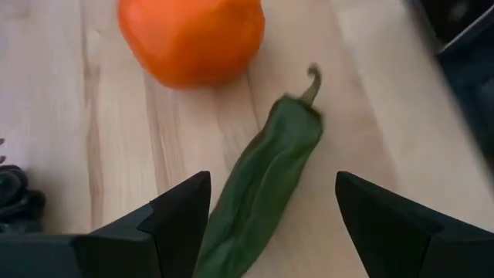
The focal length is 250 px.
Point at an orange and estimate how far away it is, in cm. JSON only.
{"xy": [191, 38], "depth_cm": 11.5}
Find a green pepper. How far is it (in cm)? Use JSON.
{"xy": [262, 185], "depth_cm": 12.3}
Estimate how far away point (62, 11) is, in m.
0.21
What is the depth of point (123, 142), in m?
0.17
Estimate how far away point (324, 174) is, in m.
0.15
